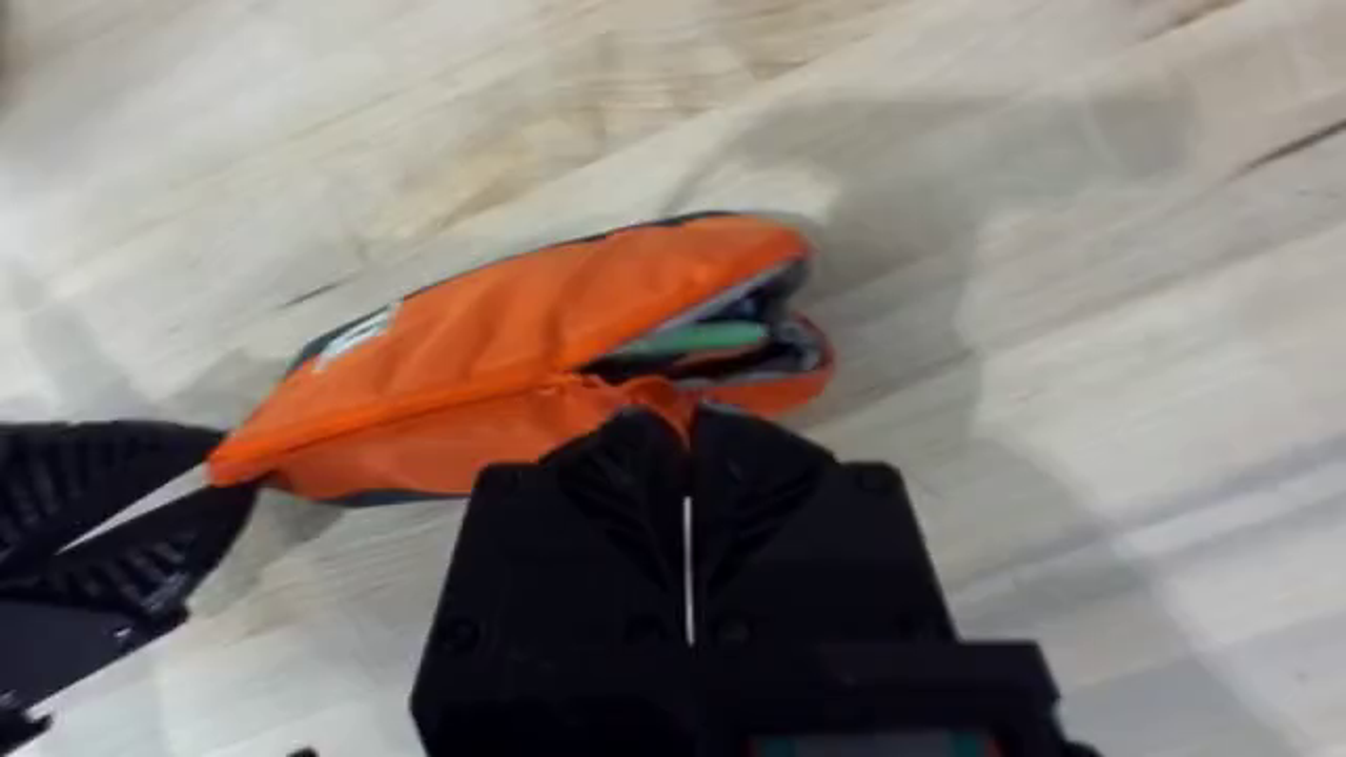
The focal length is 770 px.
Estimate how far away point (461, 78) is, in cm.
32.5
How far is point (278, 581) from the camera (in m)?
0.362
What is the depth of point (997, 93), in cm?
29.8
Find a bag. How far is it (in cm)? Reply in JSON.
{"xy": [634, 316], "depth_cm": 23.4}
